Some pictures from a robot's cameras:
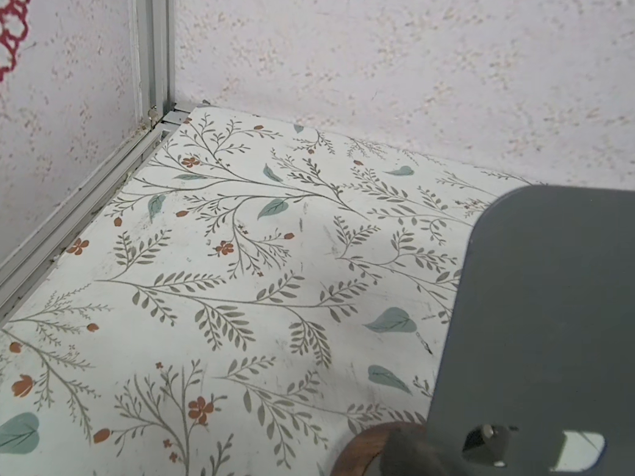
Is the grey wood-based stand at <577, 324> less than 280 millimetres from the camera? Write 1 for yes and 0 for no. 1
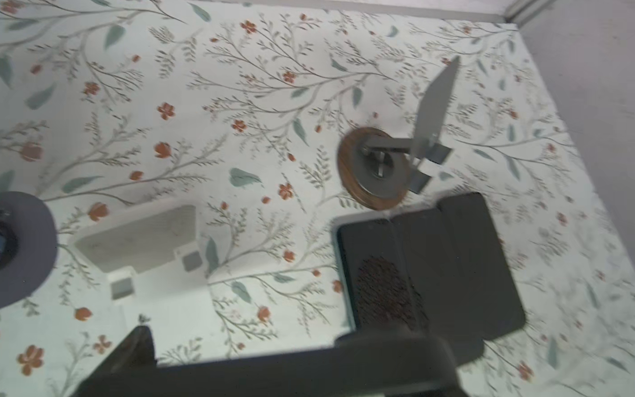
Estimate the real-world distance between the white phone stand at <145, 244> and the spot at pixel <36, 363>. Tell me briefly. Somewhere around 132 millimetres.
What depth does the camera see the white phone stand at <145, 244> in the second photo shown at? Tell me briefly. Somewhere near 170 millimetres.
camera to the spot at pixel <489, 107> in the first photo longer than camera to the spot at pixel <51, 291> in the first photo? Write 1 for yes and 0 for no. 1
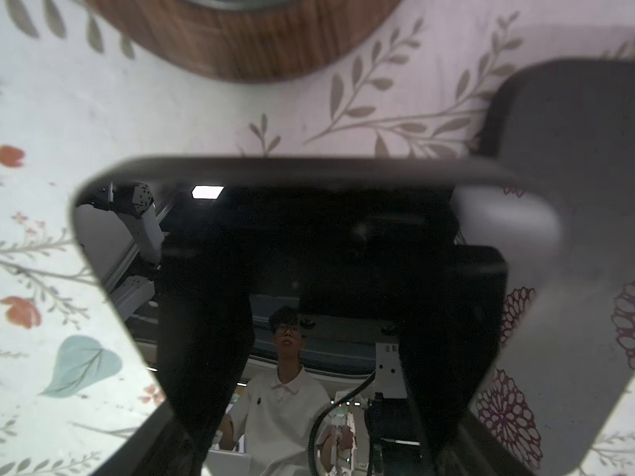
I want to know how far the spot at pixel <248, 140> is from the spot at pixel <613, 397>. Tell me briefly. Estimated: 167 millimetres.
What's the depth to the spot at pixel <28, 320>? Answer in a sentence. The depth is 85 millimetres.
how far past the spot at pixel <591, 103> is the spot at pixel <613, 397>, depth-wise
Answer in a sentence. That's about 42 millimetres.
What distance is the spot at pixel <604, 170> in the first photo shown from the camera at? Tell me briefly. About 467 millimetres from the camera.
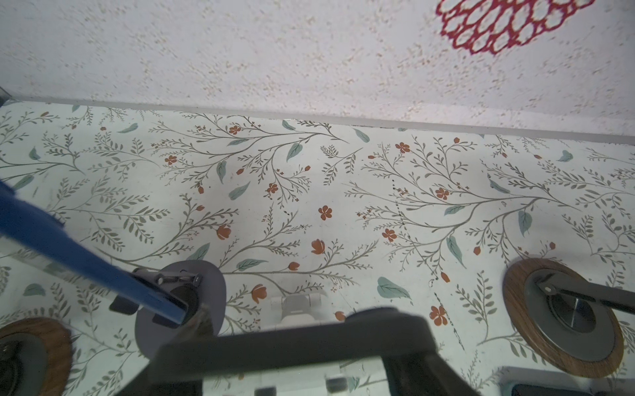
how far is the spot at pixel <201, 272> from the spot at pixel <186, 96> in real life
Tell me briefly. approx 272 millimetres
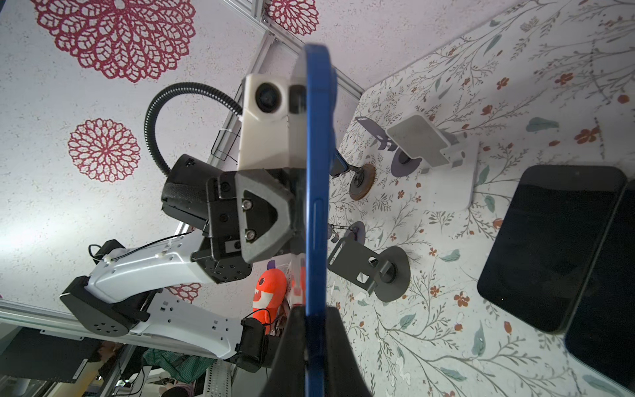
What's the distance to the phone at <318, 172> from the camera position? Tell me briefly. 66 millimetres, roughly.
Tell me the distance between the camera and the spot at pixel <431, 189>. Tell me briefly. Roughly 355 millimetres from the viewpoint.
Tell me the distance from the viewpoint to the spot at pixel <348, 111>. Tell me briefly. Around 873 millimetres.
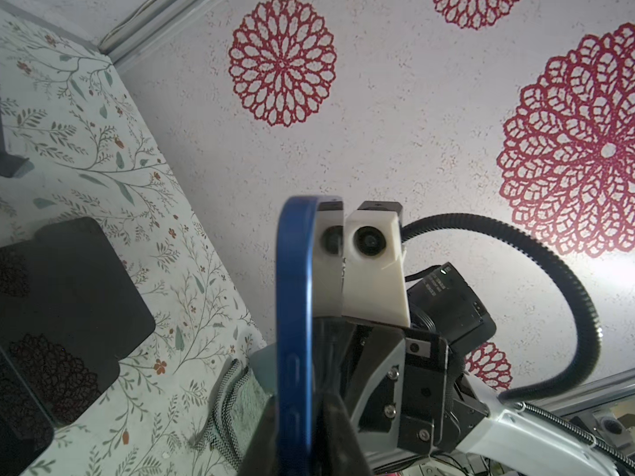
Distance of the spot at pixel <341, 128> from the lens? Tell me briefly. 585 millimetres from the camera.
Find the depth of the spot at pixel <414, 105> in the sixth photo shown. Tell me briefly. Roughly 567 millimetres.
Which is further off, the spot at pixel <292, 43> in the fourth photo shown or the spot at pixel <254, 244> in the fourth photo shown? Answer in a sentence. The spot at pixel <292, 43> in the fourth photo shown is more distant.
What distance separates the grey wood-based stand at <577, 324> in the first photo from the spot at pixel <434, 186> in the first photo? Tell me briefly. About 277 millimetres, straight-line.
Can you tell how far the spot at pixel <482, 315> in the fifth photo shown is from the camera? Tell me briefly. Looks like 238 millimetres.
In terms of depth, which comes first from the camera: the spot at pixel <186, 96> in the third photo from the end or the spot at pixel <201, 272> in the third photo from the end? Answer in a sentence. I'd say the spot at pixel <201, 272> in the third photo from the end.
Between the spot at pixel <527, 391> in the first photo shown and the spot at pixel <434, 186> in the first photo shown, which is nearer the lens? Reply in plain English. The spot at pixel <527, 391> in the first photo shown, by the look of it.
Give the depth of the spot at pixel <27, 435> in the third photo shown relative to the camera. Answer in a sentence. That's 102 millimetres.
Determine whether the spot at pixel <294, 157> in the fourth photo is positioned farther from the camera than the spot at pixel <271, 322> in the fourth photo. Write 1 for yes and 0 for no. 1
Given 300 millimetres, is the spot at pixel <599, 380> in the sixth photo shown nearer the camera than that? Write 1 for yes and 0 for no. 0
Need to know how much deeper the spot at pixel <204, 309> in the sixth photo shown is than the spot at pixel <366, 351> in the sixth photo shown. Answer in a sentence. That's about 304 millimetres.
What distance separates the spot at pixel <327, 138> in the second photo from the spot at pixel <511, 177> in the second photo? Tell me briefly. Estimated: 276 millimetres.
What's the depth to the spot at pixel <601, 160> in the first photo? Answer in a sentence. It's roughly 463 millimetres from the lens.
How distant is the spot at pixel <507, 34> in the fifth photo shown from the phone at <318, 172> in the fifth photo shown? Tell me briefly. About 471 millimetres.
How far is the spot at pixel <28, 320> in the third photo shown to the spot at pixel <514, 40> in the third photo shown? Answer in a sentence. I get 160 millimetres.
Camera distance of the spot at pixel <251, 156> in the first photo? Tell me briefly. Looks like 382 millimetres.
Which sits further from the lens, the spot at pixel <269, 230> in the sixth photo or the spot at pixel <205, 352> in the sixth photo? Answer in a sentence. That's the spot at pixel <269, 230> in the sixth photo.
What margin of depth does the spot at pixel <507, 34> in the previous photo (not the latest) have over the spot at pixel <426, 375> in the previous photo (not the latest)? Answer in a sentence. Depth difference is 85 millimetres.
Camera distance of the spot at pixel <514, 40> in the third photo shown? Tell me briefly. Somewhere near 65 millimetres.
